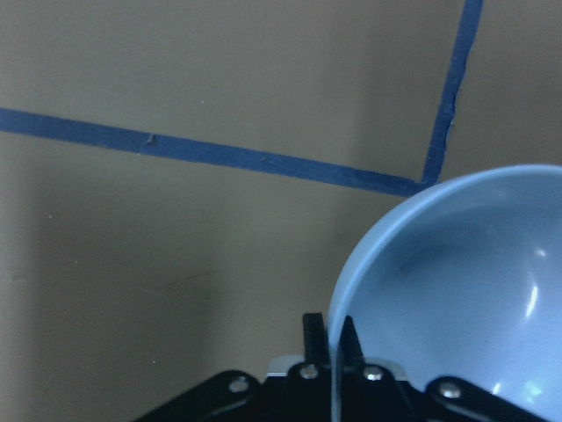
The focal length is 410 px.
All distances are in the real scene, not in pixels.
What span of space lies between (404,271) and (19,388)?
20.2cm

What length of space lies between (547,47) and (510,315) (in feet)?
0.446

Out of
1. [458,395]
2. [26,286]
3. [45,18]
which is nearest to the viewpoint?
[458,395]

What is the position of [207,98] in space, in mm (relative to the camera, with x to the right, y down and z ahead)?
(-35, -53, 187)

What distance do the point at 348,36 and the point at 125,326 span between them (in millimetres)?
179

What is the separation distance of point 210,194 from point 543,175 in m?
0.140

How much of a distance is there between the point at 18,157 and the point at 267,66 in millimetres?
119

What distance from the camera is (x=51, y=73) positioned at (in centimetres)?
17.6

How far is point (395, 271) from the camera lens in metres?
0.197

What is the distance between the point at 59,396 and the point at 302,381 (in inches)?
6.35

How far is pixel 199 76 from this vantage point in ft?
0.606

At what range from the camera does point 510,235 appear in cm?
18.6

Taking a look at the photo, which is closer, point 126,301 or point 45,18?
point 45,18

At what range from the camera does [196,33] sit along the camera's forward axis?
0.181 meters

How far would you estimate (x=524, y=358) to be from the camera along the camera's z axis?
19.7 cm

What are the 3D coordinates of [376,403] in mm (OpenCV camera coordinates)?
(24, 49, 103)

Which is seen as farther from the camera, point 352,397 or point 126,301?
point 126,301

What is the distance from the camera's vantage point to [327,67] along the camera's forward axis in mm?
192

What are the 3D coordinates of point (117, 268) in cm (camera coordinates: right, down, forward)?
(-8.1, 2.7, 19.9)

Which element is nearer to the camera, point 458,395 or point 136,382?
point 458,395

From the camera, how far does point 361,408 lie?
0.105 meters

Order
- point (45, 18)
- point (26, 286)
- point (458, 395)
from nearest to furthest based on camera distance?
1. point (458, 395)
2. point (45, 18)
3. point (26, 286)

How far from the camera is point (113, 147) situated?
186 millimetres
